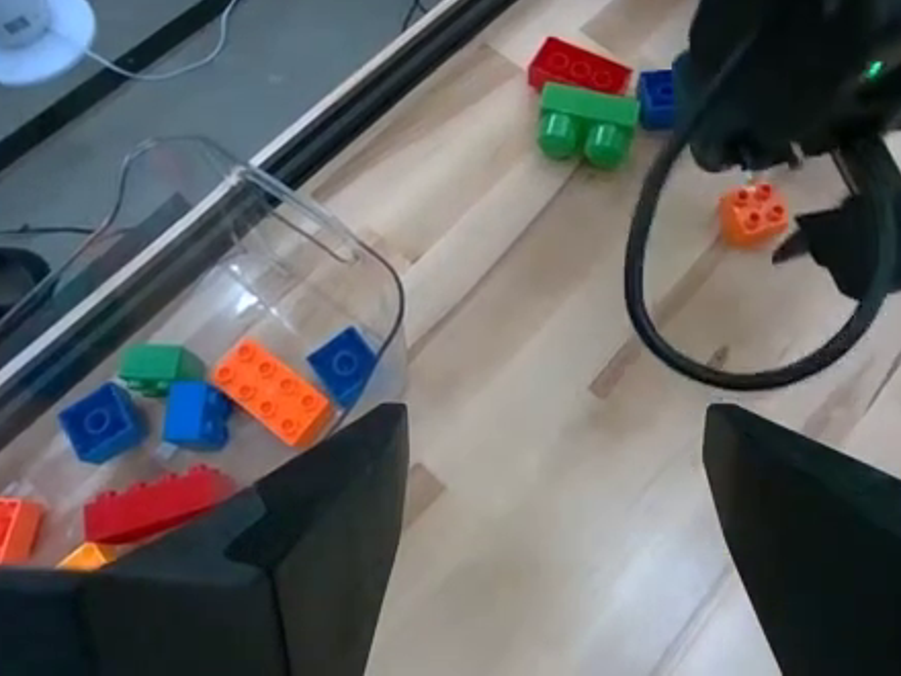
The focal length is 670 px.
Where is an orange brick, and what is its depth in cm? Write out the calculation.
Position in the image: (263, 386)
Endpoints: (255, 416), (291, 371)
Apparent size = √((291 - 255)² + (416 - 371)²) = 58 px
Actual size ≈ 3.0 cm
Distance from the camera = focal length · actual size / apparent size = 670 · 3.0 / 58 = 34.7 cm
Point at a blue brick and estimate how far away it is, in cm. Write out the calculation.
Position in the image: (99, 420)
Endpoints: (71, 439), (135, 407)
Apparent size = √((135 - 71)² + (439 - 407)²) = 72 px
Actual size ≈ 3.7 cm
Distance from the camera = focal length · actual size / apparent size = 670 · 3.7 / 72 = 34.4 cm
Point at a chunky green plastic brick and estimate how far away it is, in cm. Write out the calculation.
Position in the image: (158, 365)
Endpoints: (162, 345), (162, 396)
Apparent size = 396 - 345 = 51 px
Actual size ≈ 2.8 cm
Distance from the camera = focal length · actual size / apparent size = 670 · 2.8 / 51 = 36.8 cm
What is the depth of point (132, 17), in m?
1.584
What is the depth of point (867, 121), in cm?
28.5
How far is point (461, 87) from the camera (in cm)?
46.9
